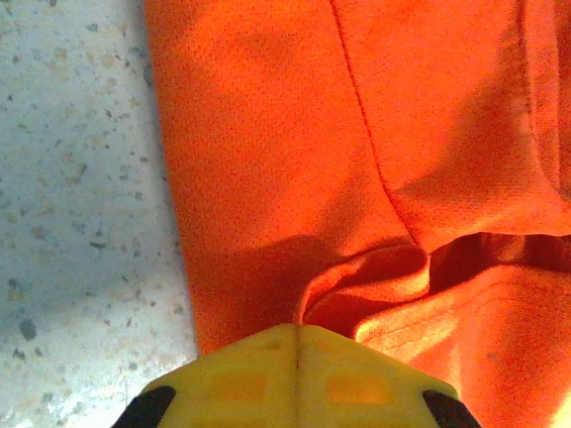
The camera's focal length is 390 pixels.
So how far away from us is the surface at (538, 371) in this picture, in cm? ~14.7 cm
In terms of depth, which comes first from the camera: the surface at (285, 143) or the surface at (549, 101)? the surface at (285, 143)
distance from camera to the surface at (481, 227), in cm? ~12.7 cm
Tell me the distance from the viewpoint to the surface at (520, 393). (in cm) ~15.0 cm
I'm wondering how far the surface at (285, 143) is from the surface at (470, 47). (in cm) ~7.9 cm
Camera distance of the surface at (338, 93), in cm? ~11.7 cm
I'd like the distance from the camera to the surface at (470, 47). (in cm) ~13.5 cm
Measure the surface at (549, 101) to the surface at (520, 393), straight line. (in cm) ~11.3 cm
